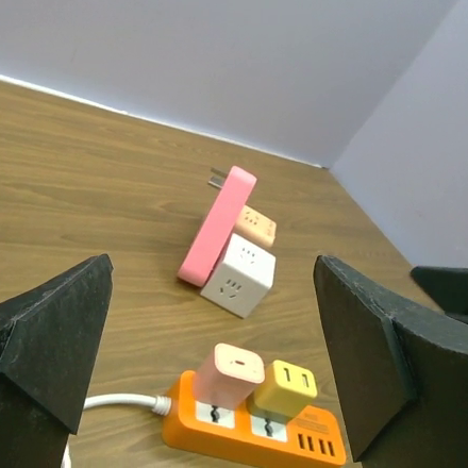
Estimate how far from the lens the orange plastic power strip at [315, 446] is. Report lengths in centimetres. 34.8 cm
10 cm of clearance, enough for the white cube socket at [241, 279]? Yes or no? yes
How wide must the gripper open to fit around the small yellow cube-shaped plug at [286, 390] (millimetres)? 43 mm
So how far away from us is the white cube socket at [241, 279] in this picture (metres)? 0.437 m
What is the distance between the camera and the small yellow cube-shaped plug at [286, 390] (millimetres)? 321 mm
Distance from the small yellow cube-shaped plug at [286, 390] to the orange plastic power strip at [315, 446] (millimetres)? 70 mm
